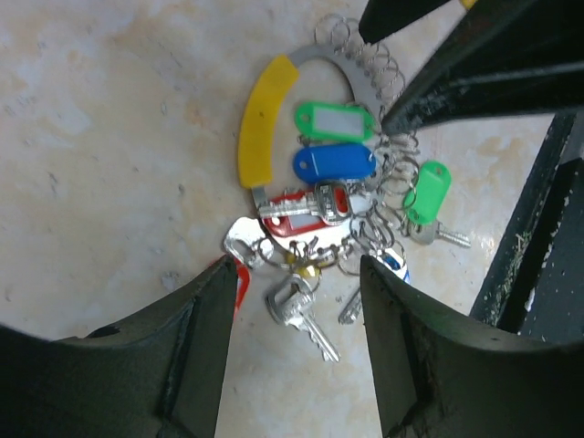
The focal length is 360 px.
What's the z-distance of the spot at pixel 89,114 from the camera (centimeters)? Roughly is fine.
Around 16 centimeters.
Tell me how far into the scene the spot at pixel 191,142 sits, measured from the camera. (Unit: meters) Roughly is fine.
Depth: 0.18 meters.
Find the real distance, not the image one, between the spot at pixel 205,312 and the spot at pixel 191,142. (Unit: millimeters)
That's roughly 107 millimeters.
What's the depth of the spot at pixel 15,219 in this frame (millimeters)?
The spot at pixel 15,219 sits about 147 millimeters away.
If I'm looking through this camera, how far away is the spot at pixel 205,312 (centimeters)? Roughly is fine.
The depth is 10 centimeters.
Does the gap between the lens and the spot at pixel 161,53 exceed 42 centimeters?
no
